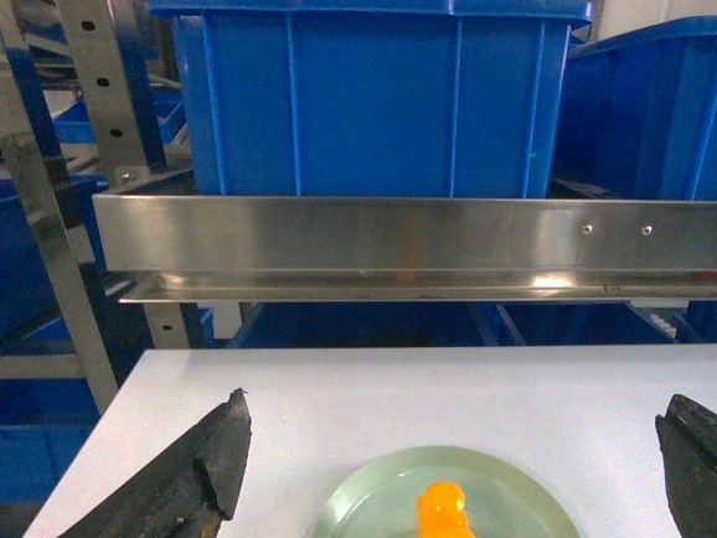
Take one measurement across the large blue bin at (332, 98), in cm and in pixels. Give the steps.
Physical span ≈ 30.8 cm
Opposite edges: (185, 98), (558, 98)
Span in the image = 558 − 185 = 373 px
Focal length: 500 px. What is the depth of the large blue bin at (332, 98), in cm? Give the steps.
Distance from the camera = focal length × physical span ÷ span in the image = 500 × 30.8 ÷ 373 = 41.3 cm
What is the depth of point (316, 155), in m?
0.428
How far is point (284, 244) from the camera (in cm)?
45.2
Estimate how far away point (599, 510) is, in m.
0.380
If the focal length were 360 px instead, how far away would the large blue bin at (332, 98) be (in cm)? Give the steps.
Distance from the camera = focal length × physical span ÷ span in the image = 360 × 30.8 ÷ 373 = 29.7 cm
